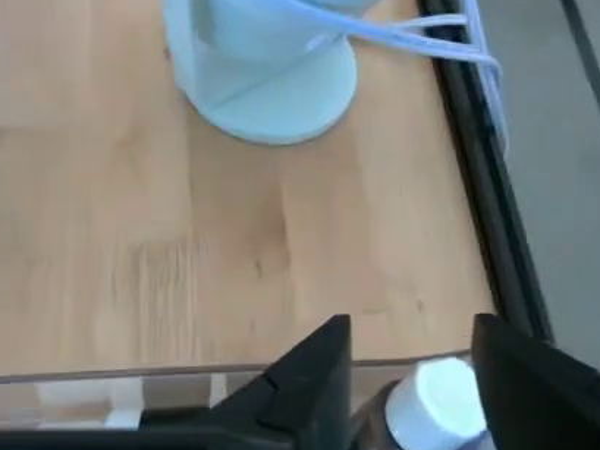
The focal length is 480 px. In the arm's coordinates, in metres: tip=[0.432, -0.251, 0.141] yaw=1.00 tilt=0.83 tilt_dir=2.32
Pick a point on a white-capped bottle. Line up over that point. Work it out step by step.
White-capped bottle: pixel (436, 402)
Where the gripper would land: (311, 406)
Gap right in the image: about 0.023 m
Gap up in the image: about -0.009 m
Image right, in the arm's axes = (cos(yaw), sin(yaw)) = (cos(1.00), sin(1.00)) = (0.540, 0.841)
Image up, in the arm's axes = (-sin(yaw), cos(yaw)) = (-0.841, 0.540)
Move = gap right * image right + gap up * image up = 0.023 * (0.540, 0.841) + (-0.009) * (-0.841, 0.540) = (0.020, 0.014) m
New position = tip + move = (0.432, -0.251) + (0.020, 0.014) = (0.452, -0.237) m
Distance to move = sqrt(0.020^2 + 0.014^2) = 0.024 m
Lined up before moving (within 0.02 m)? 0.024 >= 0.02, so no
